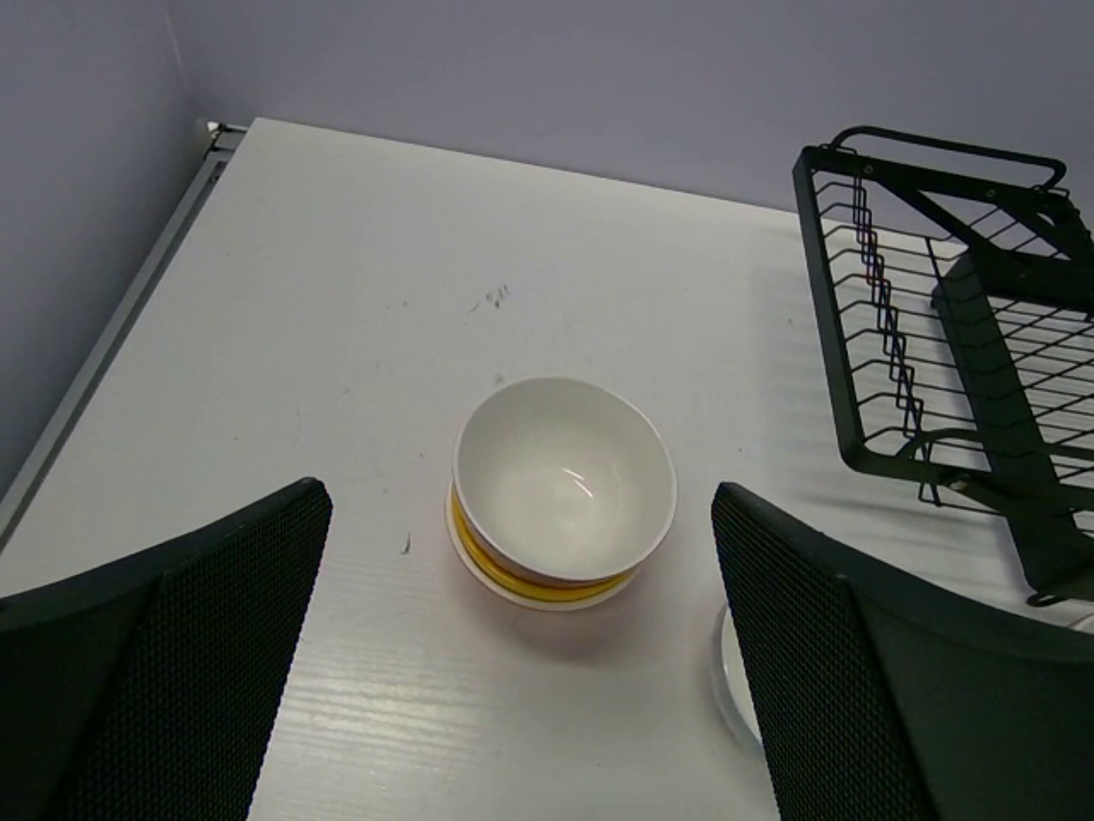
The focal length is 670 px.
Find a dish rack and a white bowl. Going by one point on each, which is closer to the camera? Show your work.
Dish rack: pixel (951, 281), depth ≈ 54.8 cm
White bowl: pixel (564, 471), depth ≈ 38.5 cm
Compare the depths: 38.5 < 54.8
Answer: white bowl
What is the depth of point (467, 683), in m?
0.368
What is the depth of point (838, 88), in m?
0.539
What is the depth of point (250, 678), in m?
0.111
